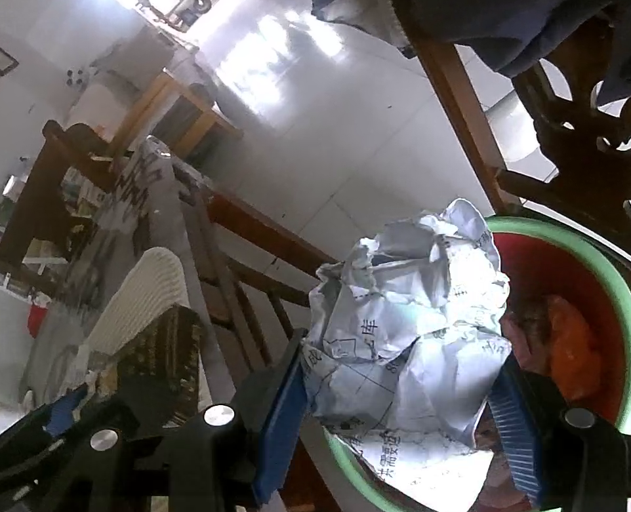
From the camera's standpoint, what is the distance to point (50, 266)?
2.863ft

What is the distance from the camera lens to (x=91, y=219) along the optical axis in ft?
2.719

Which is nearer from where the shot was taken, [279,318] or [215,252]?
[215,252]

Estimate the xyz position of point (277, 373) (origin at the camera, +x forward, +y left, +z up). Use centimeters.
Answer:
(9.6, 1.0, -2.9)

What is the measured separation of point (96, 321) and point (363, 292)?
0.581m

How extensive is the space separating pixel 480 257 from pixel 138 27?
391.4cm

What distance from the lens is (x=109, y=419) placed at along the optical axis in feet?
0.387

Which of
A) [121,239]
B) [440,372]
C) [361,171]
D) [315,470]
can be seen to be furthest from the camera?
[361,171]

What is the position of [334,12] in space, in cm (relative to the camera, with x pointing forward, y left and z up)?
(44.8, -1.2, 30.8)

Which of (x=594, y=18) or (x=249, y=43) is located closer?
(x=594, y=18)

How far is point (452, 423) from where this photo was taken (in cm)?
8.6

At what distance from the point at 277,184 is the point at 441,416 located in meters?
1.691

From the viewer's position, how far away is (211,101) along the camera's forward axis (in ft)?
6.780

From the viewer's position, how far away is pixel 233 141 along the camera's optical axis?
2.235 metres

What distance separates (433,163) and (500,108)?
0.768m

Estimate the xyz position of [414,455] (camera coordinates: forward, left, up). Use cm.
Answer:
(9.0, -2.3, -5.0)

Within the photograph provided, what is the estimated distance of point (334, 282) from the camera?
11.2 centimetres

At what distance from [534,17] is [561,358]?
0.910 ft

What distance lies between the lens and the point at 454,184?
1128 mm

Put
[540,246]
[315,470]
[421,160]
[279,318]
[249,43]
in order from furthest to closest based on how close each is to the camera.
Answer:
1. [249,43]
2. [421,160]
3. [279,318]
4. [315,470]
5. [540,246]

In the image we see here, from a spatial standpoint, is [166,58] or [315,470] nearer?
[315,470]

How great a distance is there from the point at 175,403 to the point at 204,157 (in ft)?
7.942

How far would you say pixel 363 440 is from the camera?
9.4cm
